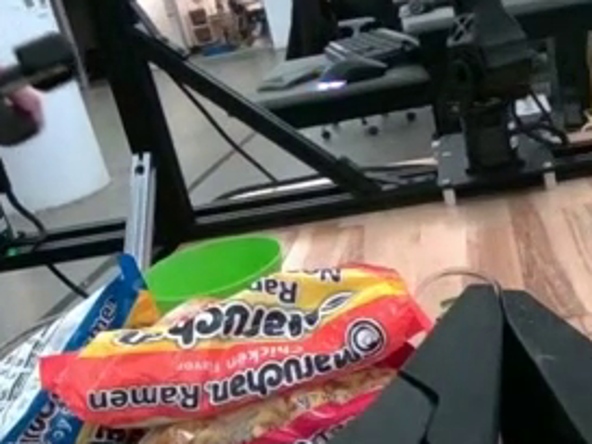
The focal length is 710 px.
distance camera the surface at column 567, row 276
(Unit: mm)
521 millimeters.
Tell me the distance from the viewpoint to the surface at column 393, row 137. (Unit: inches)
50.1 inches.
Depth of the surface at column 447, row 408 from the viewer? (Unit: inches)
2.6 inches.
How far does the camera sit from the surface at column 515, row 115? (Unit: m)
0.750 meters.
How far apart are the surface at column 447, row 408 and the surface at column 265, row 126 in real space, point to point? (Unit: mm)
724 millimeters.
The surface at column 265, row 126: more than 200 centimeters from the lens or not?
No.
